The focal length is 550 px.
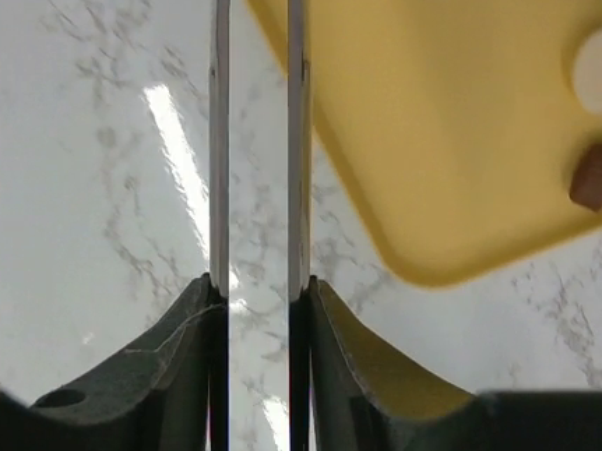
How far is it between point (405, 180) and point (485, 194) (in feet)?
0.15

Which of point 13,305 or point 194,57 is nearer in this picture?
point 194,57

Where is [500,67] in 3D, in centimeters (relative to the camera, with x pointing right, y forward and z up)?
(10.3, 28.7, 8.2)

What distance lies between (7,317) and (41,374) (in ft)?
0.17

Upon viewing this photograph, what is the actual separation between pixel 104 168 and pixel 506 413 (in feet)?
1.06

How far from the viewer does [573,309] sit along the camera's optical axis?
33.8 cm

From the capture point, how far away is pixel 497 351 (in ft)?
1.16

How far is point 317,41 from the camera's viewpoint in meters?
0.29

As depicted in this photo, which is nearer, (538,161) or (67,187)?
(538,161)

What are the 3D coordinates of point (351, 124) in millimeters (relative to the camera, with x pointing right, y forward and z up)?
(27, 302, 55)

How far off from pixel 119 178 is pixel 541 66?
24.4 cm

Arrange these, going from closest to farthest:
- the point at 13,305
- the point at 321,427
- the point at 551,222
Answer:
the point at 321,427 < the point at 551,222 < the point at 13,305

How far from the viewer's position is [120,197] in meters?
0.33

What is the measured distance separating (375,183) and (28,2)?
220 millimetres

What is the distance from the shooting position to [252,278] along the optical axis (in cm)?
34.7

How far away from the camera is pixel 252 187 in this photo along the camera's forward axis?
0.32m

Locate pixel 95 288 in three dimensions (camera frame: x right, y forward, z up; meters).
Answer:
(-0.138, 0.359, -0.042)

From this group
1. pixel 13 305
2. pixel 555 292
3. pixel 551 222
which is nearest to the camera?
pixel 551 222

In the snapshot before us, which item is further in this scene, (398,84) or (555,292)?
(555,292)

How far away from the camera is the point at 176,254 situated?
0.34m

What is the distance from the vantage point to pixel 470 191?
312mm

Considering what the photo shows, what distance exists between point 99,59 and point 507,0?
219mm

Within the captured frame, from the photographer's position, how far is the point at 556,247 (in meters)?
0.32
